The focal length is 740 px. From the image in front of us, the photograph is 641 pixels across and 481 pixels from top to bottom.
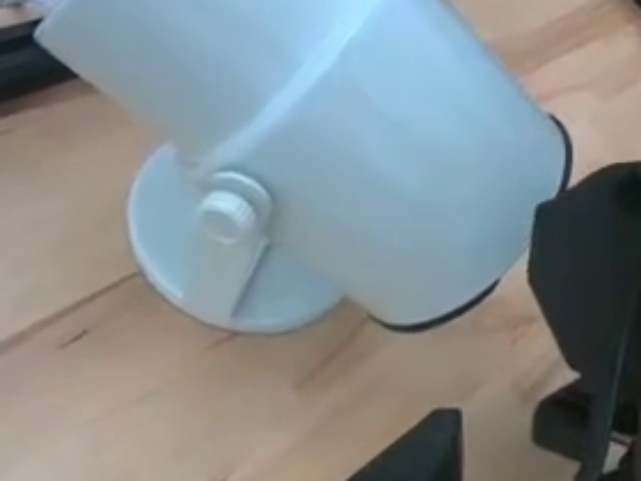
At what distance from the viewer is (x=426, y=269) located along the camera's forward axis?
0.251m

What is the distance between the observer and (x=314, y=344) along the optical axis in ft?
1.115

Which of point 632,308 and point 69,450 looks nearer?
point 632,308

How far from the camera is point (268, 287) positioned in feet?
1.098

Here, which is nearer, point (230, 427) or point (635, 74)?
point (230, 427)

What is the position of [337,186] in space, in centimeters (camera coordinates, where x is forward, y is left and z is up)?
(23.4, -0.6, 1.6)

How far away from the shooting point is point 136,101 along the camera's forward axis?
0.240 m

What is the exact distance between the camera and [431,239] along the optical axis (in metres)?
0.244

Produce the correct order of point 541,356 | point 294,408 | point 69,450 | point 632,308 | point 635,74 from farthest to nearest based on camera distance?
point 635,74, point 541,356, point 294,408, point 69,450, point 632,308

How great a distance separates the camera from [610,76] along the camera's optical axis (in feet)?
1.633

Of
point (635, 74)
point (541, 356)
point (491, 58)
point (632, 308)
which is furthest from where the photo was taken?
point (635, 74)

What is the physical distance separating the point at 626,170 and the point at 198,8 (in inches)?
4.82

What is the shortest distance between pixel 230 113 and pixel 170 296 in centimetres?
12.3

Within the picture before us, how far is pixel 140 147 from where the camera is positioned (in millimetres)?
369

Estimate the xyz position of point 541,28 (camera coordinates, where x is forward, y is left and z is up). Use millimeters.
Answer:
(502, -151, 146)

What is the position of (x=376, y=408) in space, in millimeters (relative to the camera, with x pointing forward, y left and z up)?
(331, -25, -75)

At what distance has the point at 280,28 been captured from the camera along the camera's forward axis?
0.715 feet

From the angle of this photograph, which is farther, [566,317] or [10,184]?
[10,184]

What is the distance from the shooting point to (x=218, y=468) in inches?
11.90

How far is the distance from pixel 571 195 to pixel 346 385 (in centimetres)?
16.1

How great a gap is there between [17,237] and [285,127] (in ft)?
0.514

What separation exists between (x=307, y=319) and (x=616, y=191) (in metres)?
0.176

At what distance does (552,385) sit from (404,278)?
14.9 centimetres
